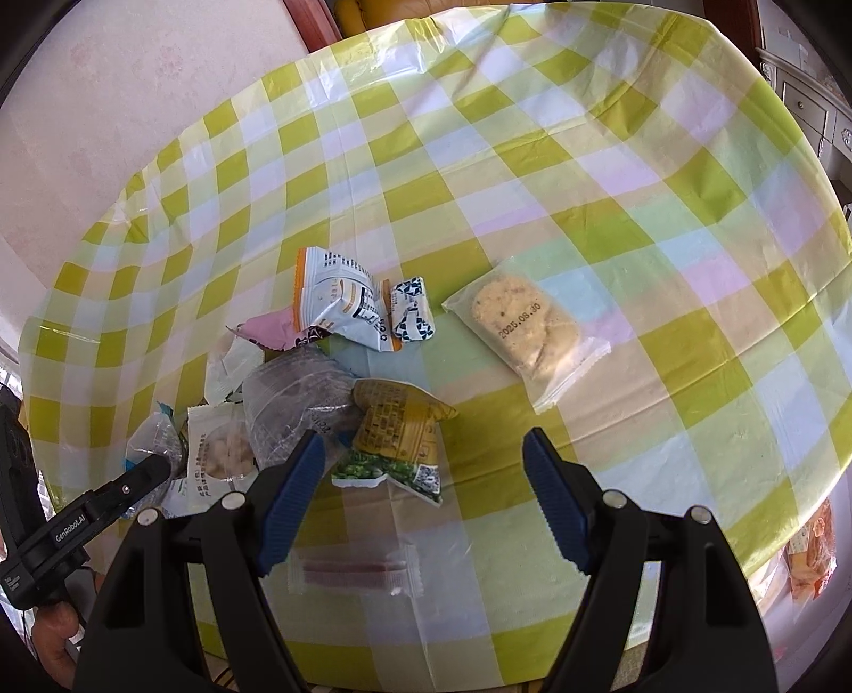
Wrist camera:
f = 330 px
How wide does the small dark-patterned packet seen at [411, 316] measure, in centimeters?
2.2
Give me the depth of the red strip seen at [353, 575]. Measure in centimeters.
11.9
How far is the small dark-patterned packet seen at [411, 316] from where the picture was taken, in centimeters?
17.9
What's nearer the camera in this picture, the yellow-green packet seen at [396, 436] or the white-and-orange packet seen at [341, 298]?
yellow-green packet
